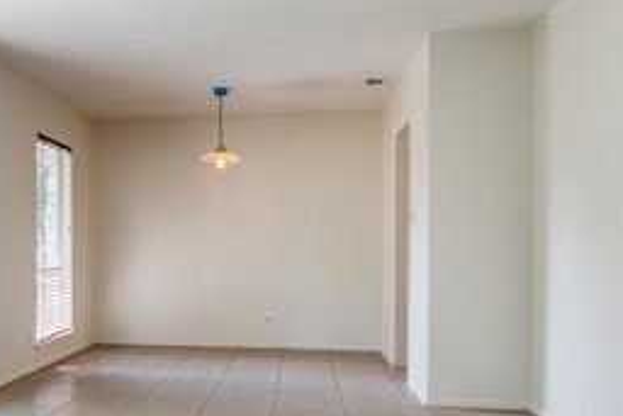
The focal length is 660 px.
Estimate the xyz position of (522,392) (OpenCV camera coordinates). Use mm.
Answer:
(1422, 1324, 5038)

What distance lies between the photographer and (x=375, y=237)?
771 centimetres

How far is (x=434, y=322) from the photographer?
198 inches

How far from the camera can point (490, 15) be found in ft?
15.9

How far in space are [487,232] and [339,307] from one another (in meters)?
2.89

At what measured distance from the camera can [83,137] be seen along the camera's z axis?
7.25 m

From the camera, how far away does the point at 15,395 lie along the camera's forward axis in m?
4.70

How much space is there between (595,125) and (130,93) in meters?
4.12

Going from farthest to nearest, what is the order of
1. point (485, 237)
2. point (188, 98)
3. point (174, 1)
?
point (188, 98) > point (485, 237) > point (174, 1)

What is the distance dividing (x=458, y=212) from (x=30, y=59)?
355cm

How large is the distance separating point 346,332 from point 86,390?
340 centimetres

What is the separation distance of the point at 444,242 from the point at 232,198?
3.22m

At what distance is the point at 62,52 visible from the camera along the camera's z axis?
4984 mm

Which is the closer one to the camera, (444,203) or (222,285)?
(444,203)

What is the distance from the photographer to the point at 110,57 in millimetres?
5200

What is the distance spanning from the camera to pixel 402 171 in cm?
679

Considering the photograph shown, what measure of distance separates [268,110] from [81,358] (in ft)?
11.2

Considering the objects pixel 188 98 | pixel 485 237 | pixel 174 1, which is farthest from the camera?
pixel 188 98

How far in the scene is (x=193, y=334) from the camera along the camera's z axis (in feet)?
24.9

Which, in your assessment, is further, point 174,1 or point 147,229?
point 147,229

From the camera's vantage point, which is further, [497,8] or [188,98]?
[188,98]

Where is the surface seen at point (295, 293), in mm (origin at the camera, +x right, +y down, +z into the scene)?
(-236, 988, 7642)

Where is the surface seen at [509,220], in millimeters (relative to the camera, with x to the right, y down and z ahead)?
(1333, 101, 5082)
